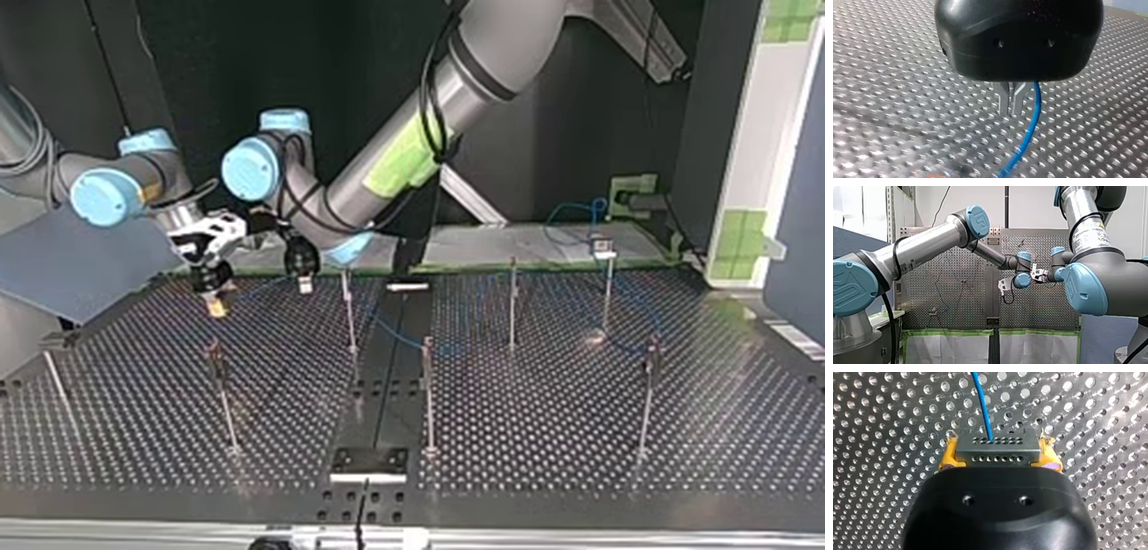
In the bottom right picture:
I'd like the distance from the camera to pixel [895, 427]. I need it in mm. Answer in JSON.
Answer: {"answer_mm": 263}
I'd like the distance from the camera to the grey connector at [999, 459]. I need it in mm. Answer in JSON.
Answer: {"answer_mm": 129}
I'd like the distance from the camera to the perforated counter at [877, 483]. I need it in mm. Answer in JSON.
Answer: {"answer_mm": 306}
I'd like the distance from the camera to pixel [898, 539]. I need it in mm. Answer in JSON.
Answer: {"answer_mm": 349}
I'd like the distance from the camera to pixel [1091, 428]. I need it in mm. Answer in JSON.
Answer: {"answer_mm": 224}
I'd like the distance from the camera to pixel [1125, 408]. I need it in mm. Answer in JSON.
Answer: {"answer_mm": 211}
